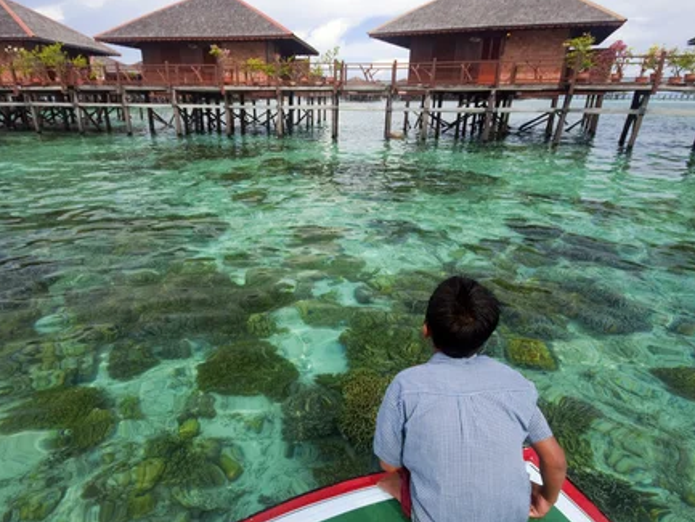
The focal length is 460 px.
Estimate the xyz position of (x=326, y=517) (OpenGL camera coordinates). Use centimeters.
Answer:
(-11, -130, -226)

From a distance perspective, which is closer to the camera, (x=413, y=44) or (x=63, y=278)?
(x=63, y=278)

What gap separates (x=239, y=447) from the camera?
3.79 metres

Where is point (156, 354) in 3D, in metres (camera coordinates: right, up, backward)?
(-2.16, -1.05, -4.91)

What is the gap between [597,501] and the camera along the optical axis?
3455mm

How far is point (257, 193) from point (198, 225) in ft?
11.1

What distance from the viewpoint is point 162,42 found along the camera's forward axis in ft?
81.9

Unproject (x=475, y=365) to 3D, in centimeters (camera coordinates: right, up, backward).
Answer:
(52, -43, -192)

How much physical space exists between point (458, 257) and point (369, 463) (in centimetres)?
515

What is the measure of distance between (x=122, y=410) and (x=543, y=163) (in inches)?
711

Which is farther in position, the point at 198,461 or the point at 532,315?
the point at 532,315

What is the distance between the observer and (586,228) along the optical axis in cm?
998

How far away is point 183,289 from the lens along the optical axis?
636 cm

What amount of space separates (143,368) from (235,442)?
1.53 metres

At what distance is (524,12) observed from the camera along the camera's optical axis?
2138 cm

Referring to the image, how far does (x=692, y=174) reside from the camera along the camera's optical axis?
55.1 ft

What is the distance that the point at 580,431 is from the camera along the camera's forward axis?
4.20m

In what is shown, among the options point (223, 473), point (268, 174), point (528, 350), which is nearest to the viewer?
point (223, 473)

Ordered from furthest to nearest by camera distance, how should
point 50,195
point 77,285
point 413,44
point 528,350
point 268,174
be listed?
point 413,44, point 268,174, point 50,195, point 77,285, point 528,350

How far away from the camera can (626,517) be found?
3.37m

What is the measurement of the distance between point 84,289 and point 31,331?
118cm

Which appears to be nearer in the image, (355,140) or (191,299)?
(191,299)

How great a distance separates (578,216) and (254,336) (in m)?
8.60
